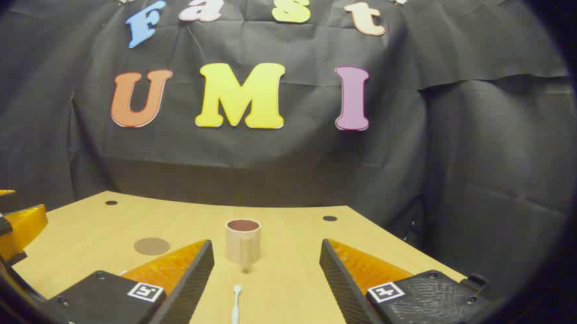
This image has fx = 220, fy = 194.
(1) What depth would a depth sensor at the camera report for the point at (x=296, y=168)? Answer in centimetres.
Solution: 82.6
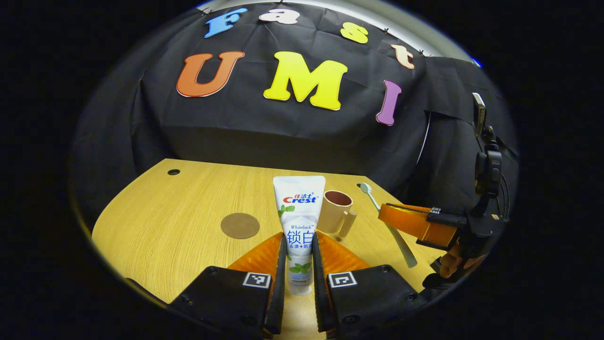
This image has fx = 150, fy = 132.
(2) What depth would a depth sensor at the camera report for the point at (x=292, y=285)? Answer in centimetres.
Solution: 12.3
